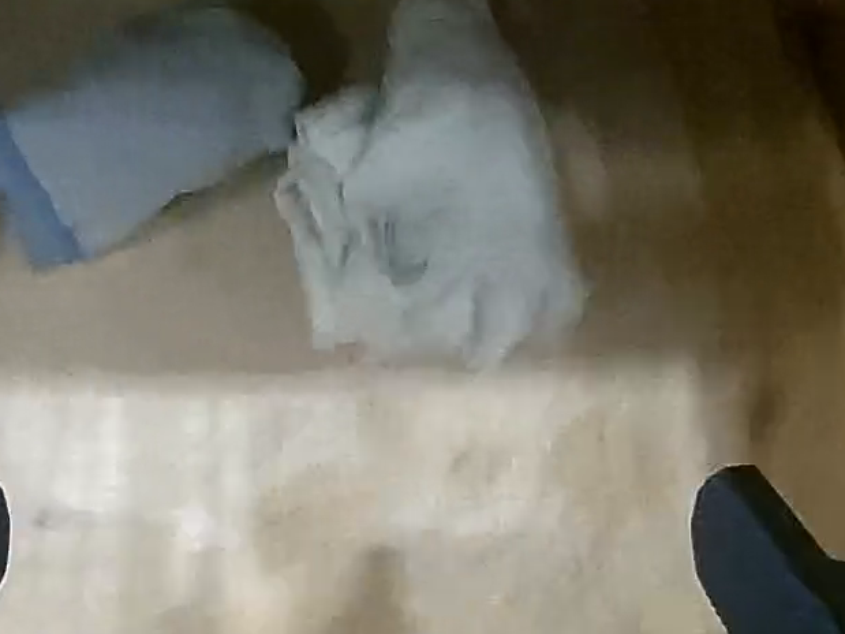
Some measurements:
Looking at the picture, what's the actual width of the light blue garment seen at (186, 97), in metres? Just about 0.05 m.
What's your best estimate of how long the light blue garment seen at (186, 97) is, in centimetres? Probably 9 cm.
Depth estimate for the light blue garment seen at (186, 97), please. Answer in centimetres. About 23 cm from the camera.
